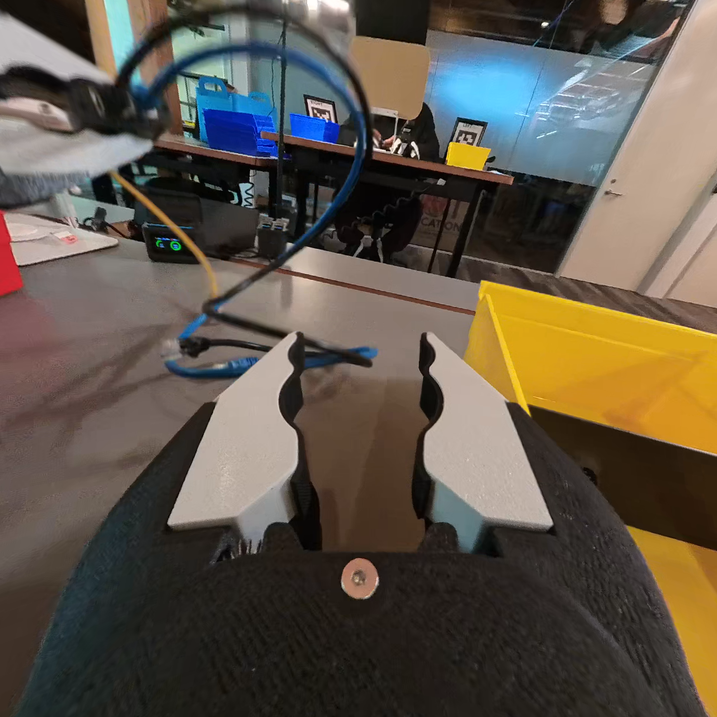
(1) What depth would a depth sensor at the camera report for the point at (479, 87)?
Solution: Approximately 2.99 meters
(2) What depth would a depth sensor at the camera report for the point at (549, 73)?
Solution: Approximately 2.84 meters
(3) What depth would a depth sensor at the camera report for the point at (492, 30)?
Solution: Approximately 2.78 meters
(4) What depth would a depth sensor at the camera report for the point at (225, 435)?
Solution: Approximately 0.08 meters
(5) What depth would a depth sensor at the camera report for the point at (301, 611)?
Solution: Approximately 0.05 meters
